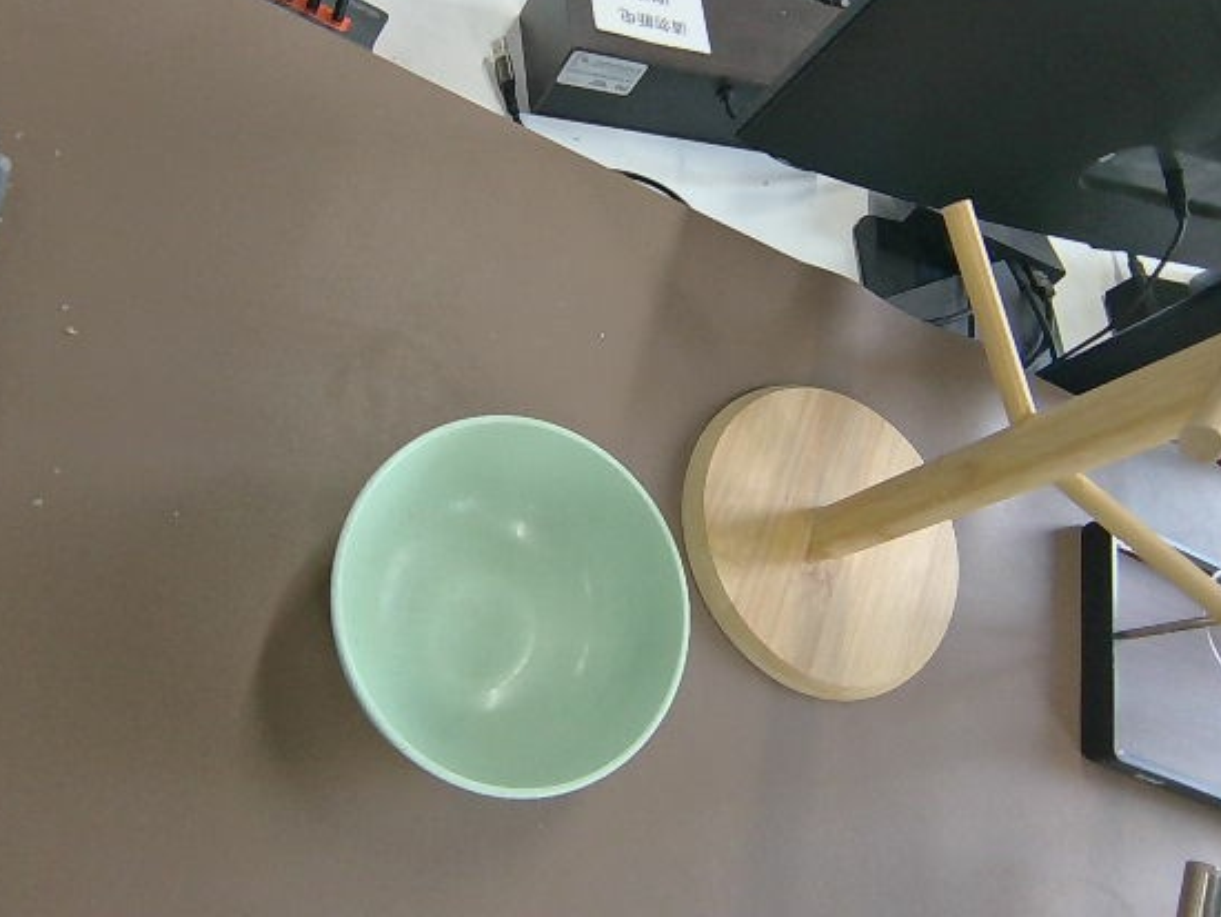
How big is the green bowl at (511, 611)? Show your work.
Actual span ~ 13.1 cm
Edges: (509, 416), (509, 795)
Span in the image = 795 - 416 = 379 px
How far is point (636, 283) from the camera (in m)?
0.505
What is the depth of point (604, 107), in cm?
65.2
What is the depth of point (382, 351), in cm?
43.8
